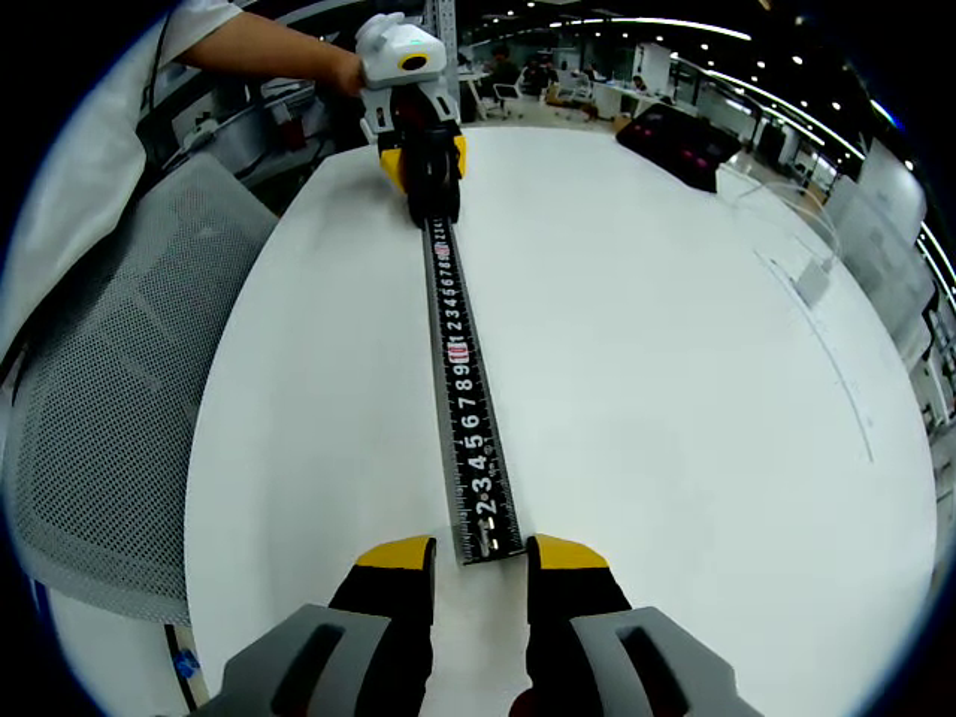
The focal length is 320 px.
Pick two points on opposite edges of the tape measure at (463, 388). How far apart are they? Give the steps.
Real span ≈ 2.7 cm
Edges: (437, 394), (488, 383)
Span in the image = √((488 - 437)² + (394 - 383)²) = 52 px
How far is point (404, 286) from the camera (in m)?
0.210
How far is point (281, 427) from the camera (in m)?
0.151
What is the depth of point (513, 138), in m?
0.424
